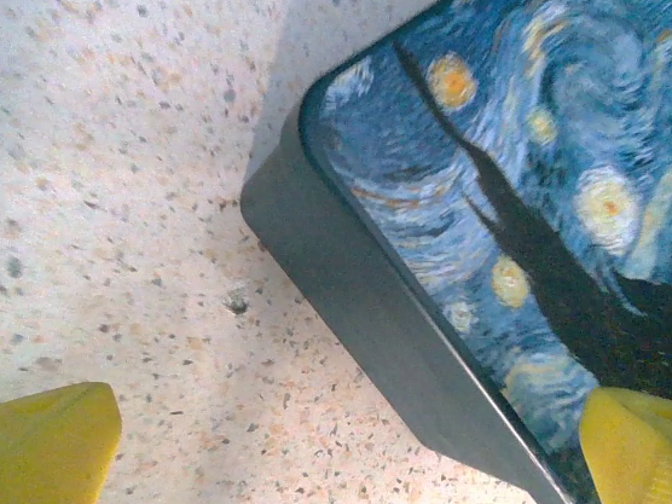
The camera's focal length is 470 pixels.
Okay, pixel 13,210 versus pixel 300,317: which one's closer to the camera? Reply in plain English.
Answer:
Between pixel 13,210 and pixel 300,317, the one that comes first in depth is pixel 13,210.
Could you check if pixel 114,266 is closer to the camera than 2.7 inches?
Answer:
Nope.
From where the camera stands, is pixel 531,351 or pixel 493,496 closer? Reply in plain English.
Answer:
Depth-wise, of pixel 531,351 and pixel 493,496, the nearer is pixel 531,351.
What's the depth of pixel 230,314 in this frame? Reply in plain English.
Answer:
The camera sees pixel 230,314 at a depth of 6.1 inches.
